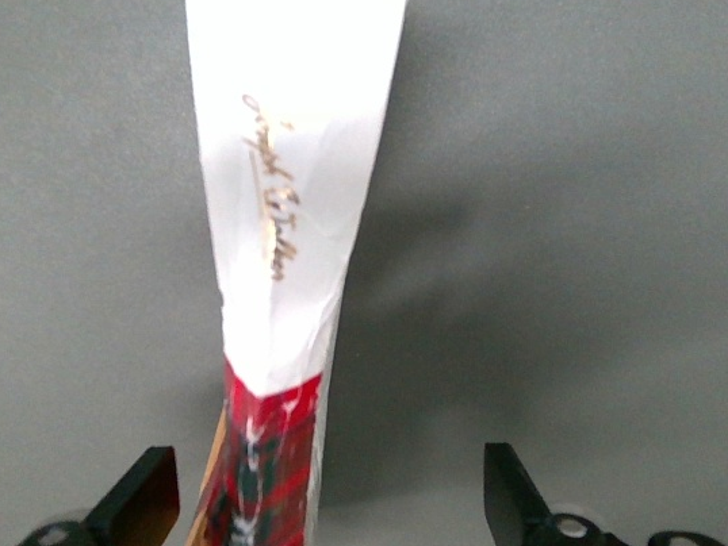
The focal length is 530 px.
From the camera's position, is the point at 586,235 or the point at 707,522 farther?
the point at 707,522

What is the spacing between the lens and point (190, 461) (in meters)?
0.233

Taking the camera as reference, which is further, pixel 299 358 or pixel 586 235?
pixel 586 235

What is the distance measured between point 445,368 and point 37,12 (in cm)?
20.3

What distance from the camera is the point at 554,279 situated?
211 mm

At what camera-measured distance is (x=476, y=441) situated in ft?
0.758

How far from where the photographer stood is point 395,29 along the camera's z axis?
9.3 cm

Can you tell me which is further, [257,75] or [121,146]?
[121,146]

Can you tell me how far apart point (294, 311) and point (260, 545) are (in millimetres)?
56

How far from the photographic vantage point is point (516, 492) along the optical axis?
11.7 centimetres

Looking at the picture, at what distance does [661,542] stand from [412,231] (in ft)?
0.440

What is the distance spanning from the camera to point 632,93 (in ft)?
0.630

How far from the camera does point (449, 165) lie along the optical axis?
200mm

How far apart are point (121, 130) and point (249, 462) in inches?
5.66

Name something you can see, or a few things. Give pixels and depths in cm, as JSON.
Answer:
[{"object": "box", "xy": [287, 219], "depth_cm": 9.5}]

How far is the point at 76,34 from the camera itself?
0.187 meters

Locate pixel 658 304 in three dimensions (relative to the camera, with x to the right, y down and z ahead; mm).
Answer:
(120, 13, 213)

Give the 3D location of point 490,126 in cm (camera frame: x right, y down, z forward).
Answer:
(4.7, -5.5, 19.6)
